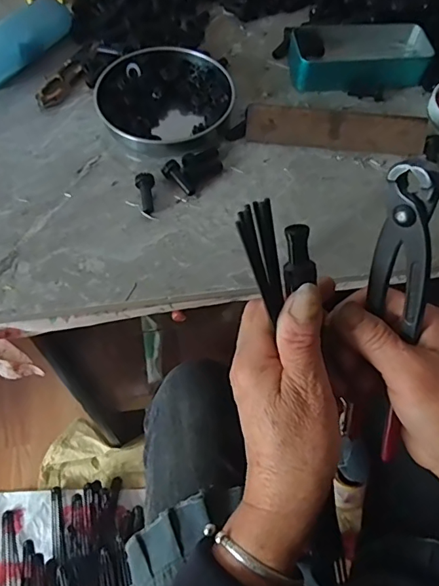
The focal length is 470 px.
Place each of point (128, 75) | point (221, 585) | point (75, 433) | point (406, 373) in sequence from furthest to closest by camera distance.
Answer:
point (75, 433), point (128, 75), point (406, 373), point (221, 585)

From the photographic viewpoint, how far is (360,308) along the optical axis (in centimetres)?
27.6

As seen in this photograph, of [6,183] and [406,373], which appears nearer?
[406,373]

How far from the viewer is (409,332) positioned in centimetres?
26.5

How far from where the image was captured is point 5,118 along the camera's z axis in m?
0.497

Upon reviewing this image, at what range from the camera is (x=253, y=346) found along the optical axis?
264 mm

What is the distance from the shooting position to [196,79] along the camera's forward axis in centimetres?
50.7

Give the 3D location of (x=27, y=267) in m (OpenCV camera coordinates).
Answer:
(-0.166, -0.022, 0.402)

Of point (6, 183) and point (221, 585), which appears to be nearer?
point (221, 585)

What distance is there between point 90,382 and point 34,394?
0.154m

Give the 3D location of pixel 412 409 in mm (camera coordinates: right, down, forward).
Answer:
(105, 63, 253)

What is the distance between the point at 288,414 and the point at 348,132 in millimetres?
342

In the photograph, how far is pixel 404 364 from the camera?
0.253 meters

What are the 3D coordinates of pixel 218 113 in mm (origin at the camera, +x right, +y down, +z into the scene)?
(-1, -187, 485)

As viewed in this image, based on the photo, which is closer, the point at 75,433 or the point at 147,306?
the point at 147,306

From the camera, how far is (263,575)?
9.19 inches

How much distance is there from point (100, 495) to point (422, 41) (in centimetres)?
98.3

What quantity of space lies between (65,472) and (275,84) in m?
0.908

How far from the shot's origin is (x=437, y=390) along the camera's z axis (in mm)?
244

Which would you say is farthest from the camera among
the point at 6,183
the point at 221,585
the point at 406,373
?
the point at 6,183

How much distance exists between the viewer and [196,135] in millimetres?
472

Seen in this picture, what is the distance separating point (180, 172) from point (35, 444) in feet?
2.906

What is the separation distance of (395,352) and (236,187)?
252mm
